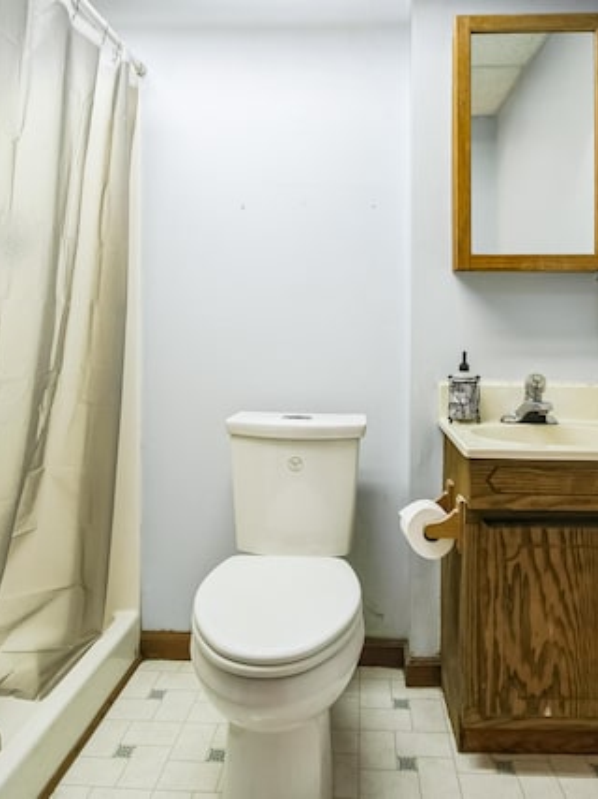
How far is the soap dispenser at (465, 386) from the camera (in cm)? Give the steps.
Edge pixels: (464, 350), (463, 423)
Real span ≈ 20.5 cm
Apparent span = sqrt((464 - 463)^2 + (423 - 350)^2) = 73 px
Focal length ≈ 590 px
Distance = focal length * real span / apparent span = 590 * 20.5 / 73 = 165.7 cm
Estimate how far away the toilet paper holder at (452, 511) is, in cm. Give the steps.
Edge pixels: (452, 480), (427, 540)
Real span ≈ 15.7 cm
Apparent span = sqrt((452 - 427)^2 + (540 - 480)^2) = 65 px
Distance = focal length * real span / apparent span = 590 * 15.7 / 65 = 142.5 cm
